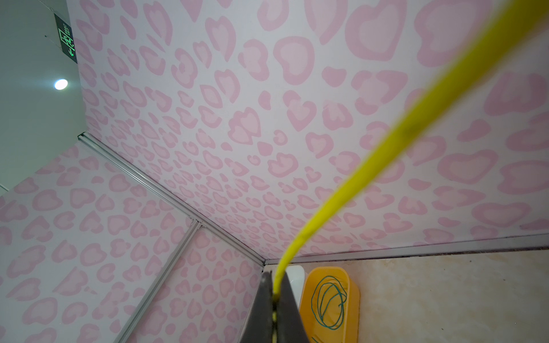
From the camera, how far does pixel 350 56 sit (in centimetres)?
28.5

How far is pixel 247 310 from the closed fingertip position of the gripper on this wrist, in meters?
1.012

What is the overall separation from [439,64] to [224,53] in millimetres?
338

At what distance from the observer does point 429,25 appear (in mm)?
232

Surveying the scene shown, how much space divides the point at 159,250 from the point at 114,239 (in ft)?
0.539

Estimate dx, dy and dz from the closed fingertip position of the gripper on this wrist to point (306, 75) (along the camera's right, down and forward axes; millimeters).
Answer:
(58, -207, 234)

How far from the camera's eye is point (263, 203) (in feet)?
2.154

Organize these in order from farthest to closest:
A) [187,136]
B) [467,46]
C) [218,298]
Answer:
[218,298]
[187,136]
[467,46]

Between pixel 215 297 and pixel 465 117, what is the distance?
99.9 cm

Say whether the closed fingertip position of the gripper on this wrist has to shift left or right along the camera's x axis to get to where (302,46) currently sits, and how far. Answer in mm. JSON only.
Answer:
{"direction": "right", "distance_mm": 48}

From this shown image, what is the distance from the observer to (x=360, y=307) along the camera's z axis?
501 millimetres

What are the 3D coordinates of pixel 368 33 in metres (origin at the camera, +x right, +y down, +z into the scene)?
(0.129, -0.177, 0.259)

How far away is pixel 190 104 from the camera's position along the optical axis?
484 mm

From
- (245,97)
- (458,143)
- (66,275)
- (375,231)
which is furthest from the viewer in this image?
(66,275)

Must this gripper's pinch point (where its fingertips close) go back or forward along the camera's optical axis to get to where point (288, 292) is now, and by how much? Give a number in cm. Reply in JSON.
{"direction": "back", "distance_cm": 1.7}

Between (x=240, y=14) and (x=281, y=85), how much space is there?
0.120 meters

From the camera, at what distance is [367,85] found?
0.301 m

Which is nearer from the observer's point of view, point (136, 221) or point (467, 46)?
point (467, 46)

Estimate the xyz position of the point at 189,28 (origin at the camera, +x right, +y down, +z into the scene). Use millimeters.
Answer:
(-154, -250, 354)

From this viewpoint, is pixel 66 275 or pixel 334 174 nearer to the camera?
pixel 334 174

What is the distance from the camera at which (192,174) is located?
70.6 cm

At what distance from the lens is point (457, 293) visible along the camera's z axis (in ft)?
1.240

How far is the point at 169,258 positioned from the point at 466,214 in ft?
3.096

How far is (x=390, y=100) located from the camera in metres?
0.303

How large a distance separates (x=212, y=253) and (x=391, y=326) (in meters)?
0.742

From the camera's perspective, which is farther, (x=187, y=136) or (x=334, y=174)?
(x=187, y=136)

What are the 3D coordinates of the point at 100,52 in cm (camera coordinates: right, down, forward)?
(-42.6, -27.8, 47.3)
